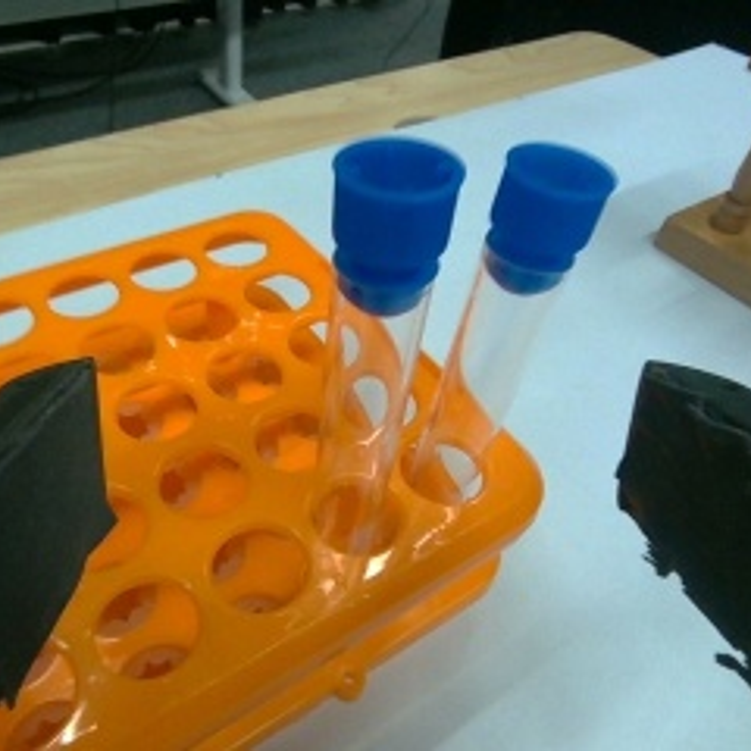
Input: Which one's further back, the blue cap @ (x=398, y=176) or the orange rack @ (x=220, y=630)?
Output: The orange rack.
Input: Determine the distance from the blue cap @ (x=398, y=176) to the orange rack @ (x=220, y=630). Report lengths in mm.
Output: 81 mm.
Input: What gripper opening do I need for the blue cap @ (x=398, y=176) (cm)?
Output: 1.4 cm.
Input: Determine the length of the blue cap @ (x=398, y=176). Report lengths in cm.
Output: 2.2 cm.
